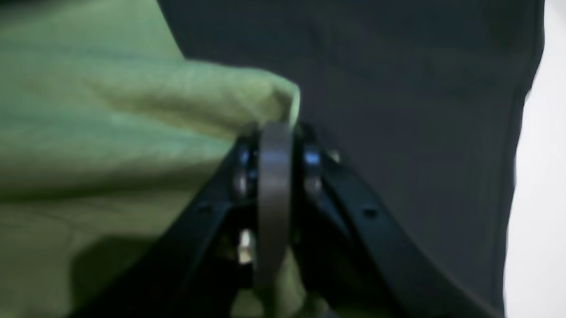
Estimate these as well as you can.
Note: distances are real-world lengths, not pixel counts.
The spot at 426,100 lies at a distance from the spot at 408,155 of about 40 mm.
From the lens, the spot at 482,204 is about 288 mm away.
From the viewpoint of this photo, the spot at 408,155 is 261 mm away.
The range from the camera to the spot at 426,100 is 265 mm.
